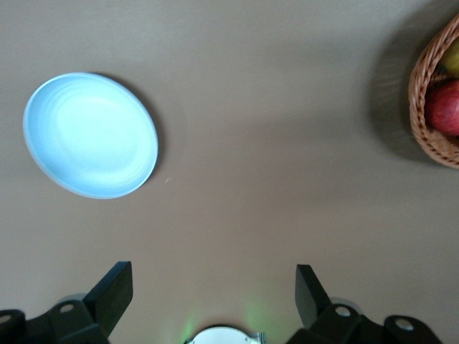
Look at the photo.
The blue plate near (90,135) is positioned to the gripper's left.
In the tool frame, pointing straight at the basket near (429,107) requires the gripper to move up.
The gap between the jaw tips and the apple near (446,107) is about 380 millimetres.
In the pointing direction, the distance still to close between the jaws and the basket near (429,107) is 224 millimetres.
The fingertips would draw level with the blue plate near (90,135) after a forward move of 283 millimetres.
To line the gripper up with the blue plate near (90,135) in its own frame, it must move 101 millimetres up.
